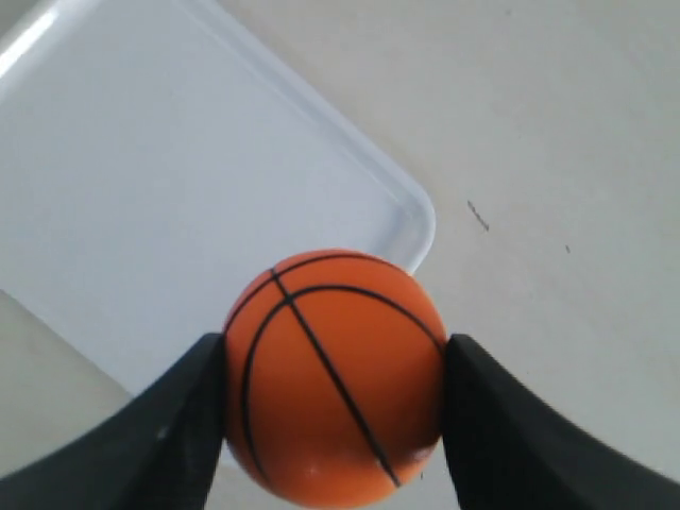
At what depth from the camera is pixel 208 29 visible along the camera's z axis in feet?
1.064

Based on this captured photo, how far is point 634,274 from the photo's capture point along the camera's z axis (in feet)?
1.195

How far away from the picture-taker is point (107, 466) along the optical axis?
0.067m

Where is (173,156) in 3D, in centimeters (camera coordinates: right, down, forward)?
(-9.8, -4.6, 31.3)

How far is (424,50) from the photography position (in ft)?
1.159

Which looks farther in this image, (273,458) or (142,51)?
(142,51)

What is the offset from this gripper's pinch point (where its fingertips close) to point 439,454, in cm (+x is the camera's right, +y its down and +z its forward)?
(6.3, 10.4, 20.5)

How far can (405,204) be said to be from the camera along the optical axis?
33.7 cm

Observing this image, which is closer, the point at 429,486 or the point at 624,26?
the point at 429,486

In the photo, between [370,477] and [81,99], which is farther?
[81,99]

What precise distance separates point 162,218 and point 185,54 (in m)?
0.101

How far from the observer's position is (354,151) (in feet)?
1.096

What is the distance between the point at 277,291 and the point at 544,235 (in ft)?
0.950

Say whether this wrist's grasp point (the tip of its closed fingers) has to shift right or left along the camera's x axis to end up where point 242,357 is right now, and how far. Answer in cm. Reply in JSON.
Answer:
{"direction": "left", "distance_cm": 1.9}

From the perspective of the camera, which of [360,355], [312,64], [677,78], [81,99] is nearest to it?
[360,355]

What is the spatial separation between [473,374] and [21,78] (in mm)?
312

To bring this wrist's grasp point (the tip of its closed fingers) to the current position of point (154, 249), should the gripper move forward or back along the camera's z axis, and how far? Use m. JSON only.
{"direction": "forward", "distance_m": 0.186}

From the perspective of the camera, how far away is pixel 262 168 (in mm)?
323

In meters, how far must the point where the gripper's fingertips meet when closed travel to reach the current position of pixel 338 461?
0.022

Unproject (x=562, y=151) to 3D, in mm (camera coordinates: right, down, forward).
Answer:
(155, -57, 365)

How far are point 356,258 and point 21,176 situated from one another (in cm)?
25.8

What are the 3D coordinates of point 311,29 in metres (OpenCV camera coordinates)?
(-0.017, -0.132, 0.339)

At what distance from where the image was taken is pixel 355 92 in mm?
341

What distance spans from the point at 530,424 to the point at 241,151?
268 millimetres

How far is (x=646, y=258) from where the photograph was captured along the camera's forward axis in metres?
0.367

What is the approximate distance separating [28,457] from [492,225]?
30.3 cm

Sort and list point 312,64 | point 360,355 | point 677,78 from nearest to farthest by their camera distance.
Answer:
1. point 360,355
2. point 312,64
3. point 677,78
